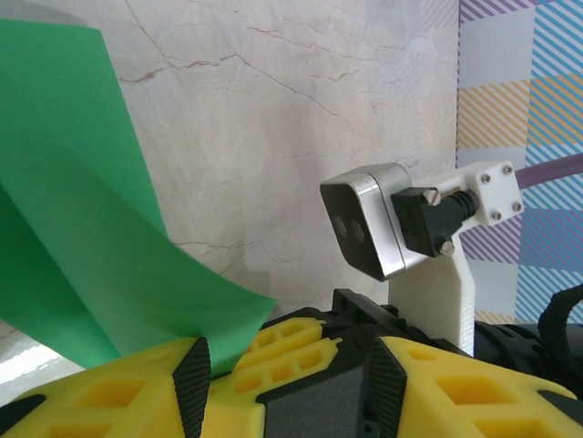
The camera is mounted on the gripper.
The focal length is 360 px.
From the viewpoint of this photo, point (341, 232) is 16 cm away.
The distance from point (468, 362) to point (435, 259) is 7 cm.
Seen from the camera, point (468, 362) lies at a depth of 7 cm.
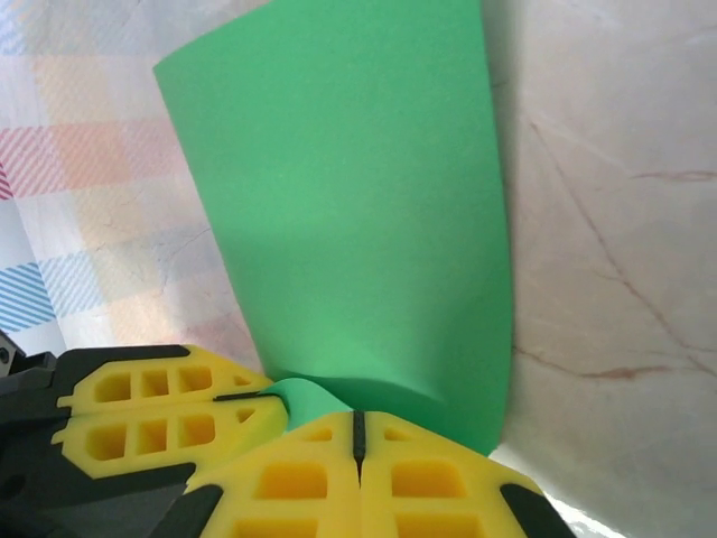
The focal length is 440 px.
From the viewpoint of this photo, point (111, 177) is 23 cm away.
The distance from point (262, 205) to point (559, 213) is 8 cm.
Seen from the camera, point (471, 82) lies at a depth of 7 cm.
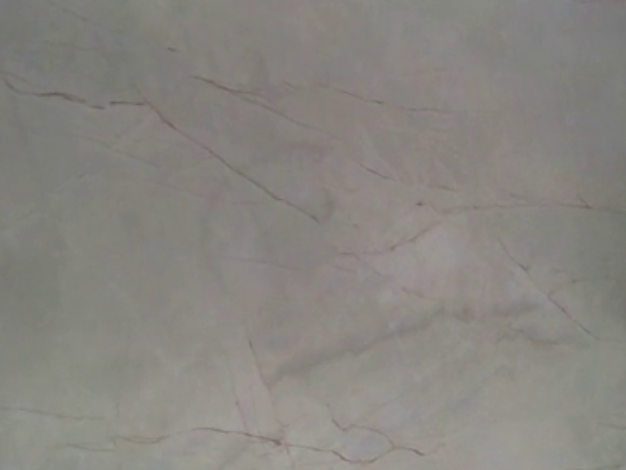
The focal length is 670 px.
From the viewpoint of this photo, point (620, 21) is 27 cm away.
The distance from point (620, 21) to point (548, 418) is 16 cm.
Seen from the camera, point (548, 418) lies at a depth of 24 cm.
